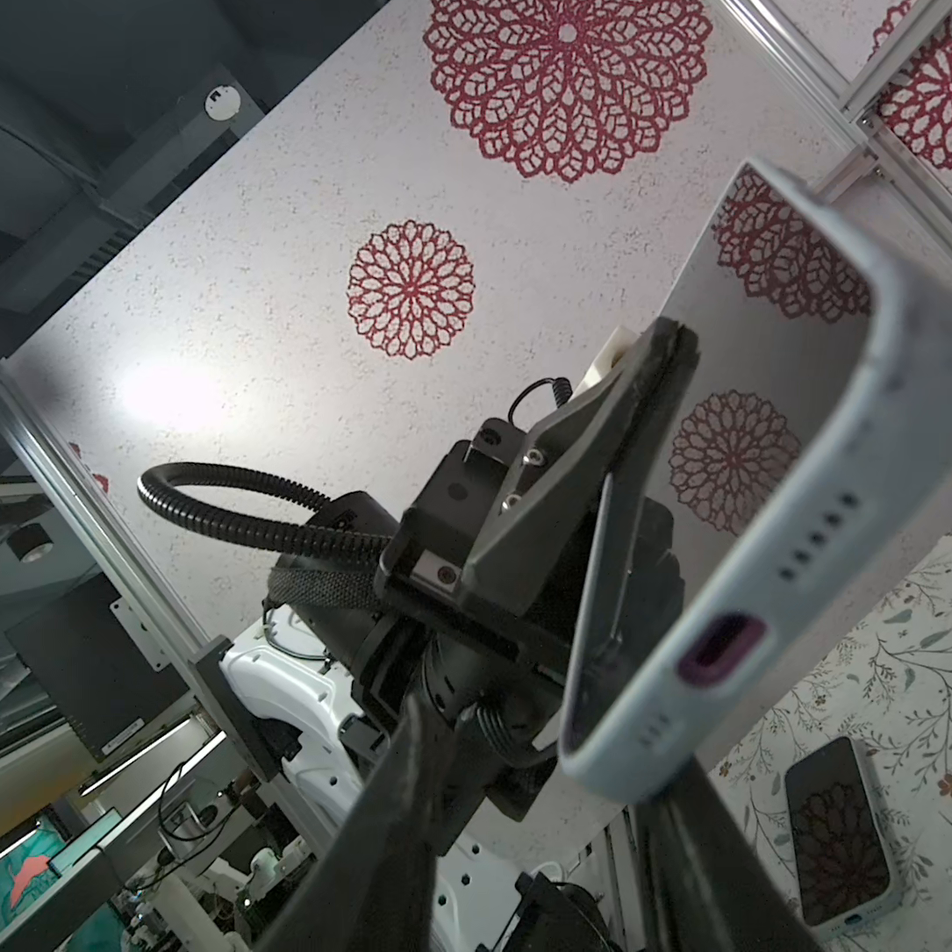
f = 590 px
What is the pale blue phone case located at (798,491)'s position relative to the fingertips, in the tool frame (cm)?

Reaching the pale blue phone case located at (798,491) means the fingers travel 2 centimeters right, 6 centimeters up and 2 centimeters back.

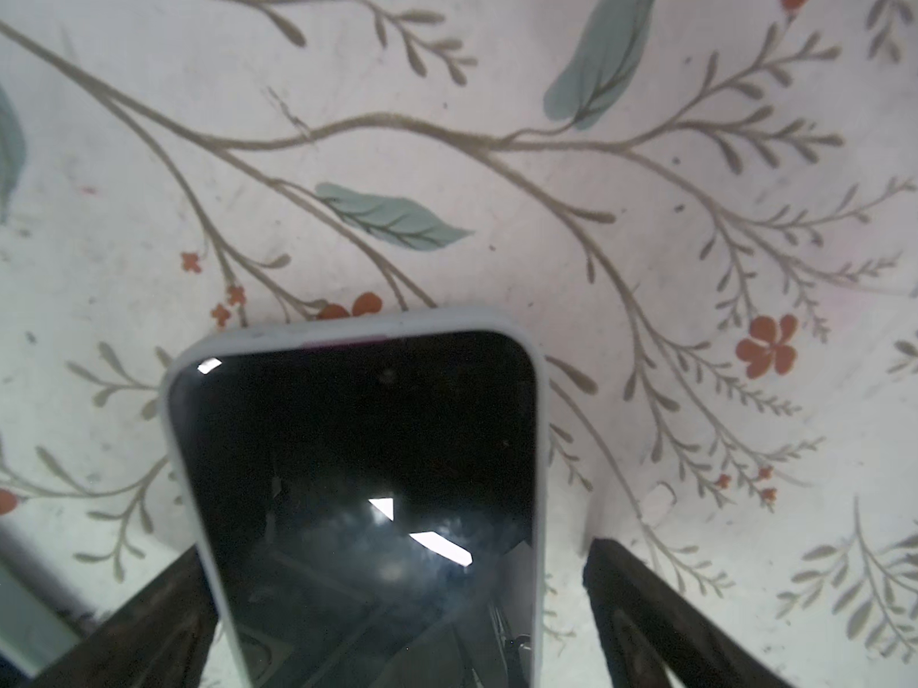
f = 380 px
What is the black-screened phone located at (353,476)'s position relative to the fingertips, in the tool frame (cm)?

Reaching the black-screened phone located at (353,476) means the fingers travel 1 centimeter left, 3 centimeters up and 0 centimeters back.

